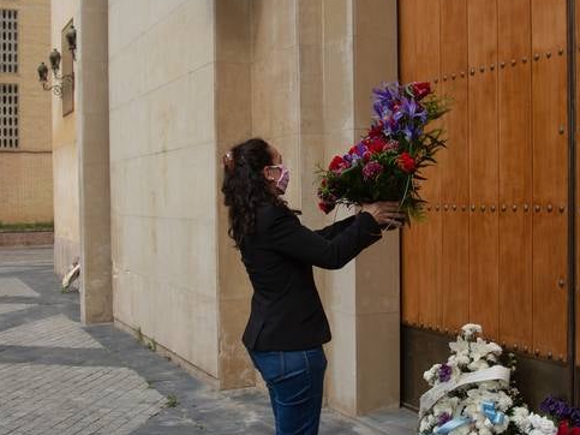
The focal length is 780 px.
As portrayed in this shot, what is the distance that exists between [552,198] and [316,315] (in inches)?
70.0

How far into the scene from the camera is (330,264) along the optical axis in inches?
125

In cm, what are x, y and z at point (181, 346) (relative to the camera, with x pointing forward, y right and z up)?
(779, -109, -130)

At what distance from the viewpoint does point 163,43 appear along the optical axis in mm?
7946

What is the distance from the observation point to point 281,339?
319cm

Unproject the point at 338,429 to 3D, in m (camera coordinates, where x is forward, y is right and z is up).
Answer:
(5.39, 0.33, -1.47)

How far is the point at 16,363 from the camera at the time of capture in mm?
8134

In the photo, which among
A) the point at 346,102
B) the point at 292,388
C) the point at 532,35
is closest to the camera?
the point at 292,388

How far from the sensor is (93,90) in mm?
10577

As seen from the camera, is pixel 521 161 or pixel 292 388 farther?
pixel 521 161

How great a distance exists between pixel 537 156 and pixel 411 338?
1.80 m

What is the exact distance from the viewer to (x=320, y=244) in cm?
317

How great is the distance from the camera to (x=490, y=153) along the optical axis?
15.6 ft

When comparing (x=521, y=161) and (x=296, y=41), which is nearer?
(x=521, y=161)

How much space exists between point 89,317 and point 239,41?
5542mm

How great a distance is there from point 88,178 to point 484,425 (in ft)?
24.8

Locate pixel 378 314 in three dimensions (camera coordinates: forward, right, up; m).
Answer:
(5.64, 0.64, -0.70)

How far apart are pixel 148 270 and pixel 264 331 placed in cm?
582

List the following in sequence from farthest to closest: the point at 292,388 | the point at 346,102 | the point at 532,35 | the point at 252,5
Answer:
the point at 252,5
the point at 346,102
the point at 532,35
the point at 292,388

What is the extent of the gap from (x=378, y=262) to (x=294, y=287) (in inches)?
96.0

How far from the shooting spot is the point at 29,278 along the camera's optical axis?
679 inches

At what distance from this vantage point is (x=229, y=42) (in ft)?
21.7

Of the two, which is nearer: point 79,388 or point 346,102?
point 346,102
